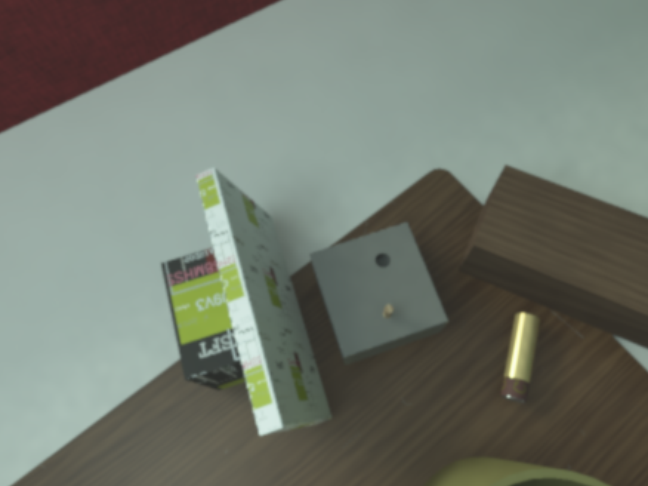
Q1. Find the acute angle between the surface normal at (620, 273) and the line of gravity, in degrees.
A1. 0°.

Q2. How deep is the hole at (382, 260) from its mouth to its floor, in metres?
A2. 0.009 metres.

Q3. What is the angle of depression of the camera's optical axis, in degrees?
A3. 69°.

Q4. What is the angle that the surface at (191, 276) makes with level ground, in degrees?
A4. 0°.

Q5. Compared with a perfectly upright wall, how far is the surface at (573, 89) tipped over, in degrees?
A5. 90°.

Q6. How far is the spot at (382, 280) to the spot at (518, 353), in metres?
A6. 0.090 metres.

